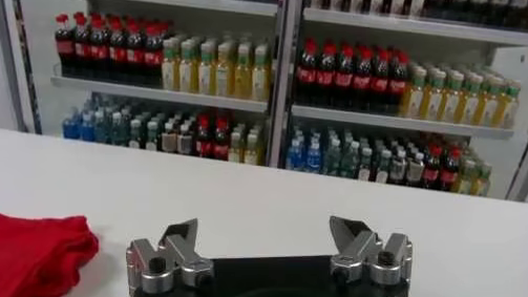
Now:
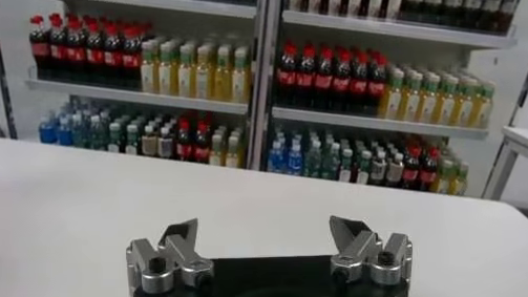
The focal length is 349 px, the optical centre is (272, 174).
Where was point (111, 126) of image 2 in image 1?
[132, 123]
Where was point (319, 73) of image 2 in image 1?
[340, 72]
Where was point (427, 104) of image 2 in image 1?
[450, 103]
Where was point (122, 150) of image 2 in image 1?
[142, 146]
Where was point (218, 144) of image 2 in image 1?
[237, 141]
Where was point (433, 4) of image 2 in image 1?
[458, 1]
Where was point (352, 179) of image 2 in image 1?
[371, 179]
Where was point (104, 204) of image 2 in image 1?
[133, 200]
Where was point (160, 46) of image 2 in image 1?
[180, 44]
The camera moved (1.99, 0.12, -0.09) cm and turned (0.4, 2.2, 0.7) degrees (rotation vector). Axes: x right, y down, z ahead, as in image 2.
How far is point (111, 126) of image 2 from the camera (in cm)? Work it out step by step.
In image 1: (132, 123)
Lens distortion: small
With the camera's turn undone = (132, 123) rotated by (-0.4, -2.2, -0.7) degrees = (116, 126)
Parallax in x = 116 − 111 = 5 px, too small to triangulate
Depth by eye ≈ 145.8 cm
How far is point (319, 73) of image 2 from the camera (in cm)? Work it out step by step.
In image 1: (340, 72)
Lens distortion: small
With the camera's turn undone = (340, 72) rotated by (-0.4, -2.2, -0.7) degrees = (325, 75)
Parallax in x = 325 − 319 = 6 px, too small to triangulate
Depth by eye ≈ 137.5 cm
